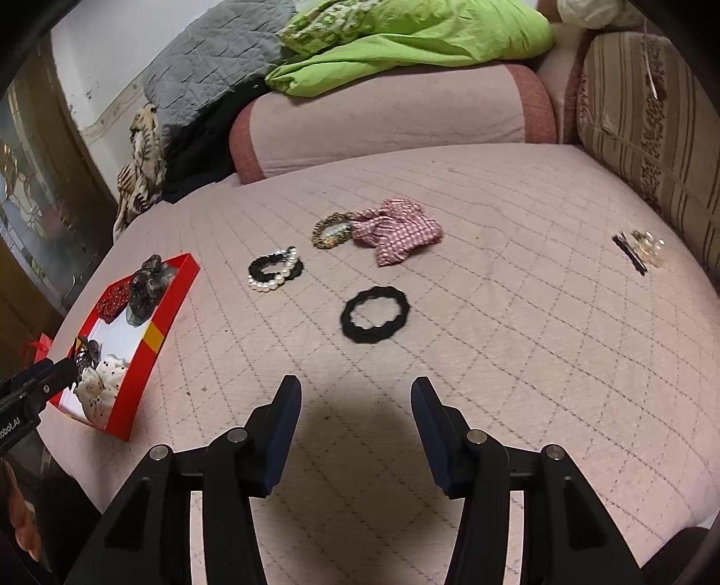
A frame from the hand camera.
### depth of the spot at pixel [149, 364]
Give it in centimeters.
Somewhere near 24.1cm.

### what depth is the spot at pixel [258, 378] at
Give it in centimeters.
Close to 21.2cm.

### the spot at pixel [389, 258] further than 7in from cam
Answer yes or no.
Yes.

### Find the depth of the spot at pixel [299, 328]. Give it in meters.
Roughly 0.240m from the viewpoint.

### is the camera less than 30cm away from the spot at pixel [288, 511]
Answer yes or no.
Yes.

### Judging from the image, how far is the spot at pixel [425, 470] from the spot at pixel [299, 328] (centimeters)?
roughly 15.6cm

